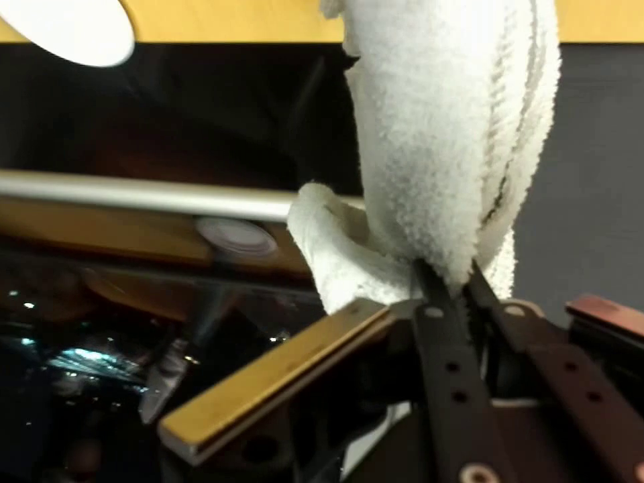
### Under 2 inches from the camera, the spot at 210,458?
no

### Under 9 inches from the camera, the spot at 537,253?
no

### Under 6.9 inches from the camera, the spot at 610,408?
yes

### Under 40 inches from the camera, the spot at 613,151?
yes

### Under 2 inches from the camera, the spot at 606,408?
no

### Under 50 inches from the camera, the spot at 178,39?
yes

